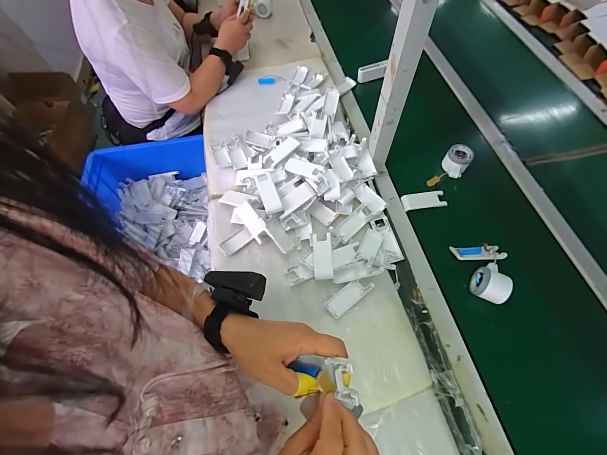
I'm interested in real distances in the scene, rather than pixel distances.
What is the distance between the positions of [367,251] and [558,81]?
912 millimetres

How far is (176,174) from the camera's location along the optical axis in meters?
0.957

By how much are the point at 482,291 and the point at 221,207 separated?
58.0cm

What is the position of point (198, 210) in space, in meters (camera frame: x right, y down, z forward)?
(-0.345, -0.056, 0.937)

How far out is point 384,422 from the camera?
47.7 cm

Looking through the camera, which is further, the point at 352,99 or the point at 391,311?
the point at 352,99

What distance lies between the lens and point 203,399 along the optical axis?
0.887 feet

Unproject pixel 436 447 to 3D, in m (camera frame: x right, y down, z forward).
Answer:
(0.215, 0.356, 0.460)

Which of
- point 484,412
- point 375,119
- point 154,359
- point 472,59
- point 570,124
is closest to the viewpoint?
point 154,359

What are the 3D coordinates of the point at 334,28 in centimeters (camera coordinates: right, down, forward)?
(18.8, -120.4, 172.3)

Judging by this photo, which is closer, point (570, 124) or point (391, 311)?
point (391, 311)

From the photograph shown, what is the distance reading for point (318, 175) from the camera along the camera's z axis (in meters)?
0.641

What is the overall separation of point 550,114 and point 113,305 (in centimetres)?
120.5

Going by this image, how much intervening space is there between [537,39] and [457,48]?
0.249 metres

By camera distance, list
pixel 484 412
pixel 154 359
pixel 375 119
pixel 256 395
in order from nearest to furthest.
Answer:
pixel 154 359
pixel 256 395
pixel 484 412
pixel 375 119

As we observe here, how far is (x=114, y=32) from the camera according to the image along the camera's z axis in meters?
0.800

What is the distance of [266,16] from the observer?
105.2 cm

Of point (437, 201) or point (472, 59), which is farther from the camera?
point (472, 59)

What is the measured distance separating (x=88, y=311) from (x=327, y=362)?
21.6 cm

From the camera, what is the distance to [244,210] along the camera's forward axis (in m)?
0.626

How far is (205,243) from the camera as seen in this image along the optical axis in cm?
82.4

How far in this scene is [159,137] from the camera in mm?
977

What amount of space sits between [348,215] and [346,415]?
0.443 metres
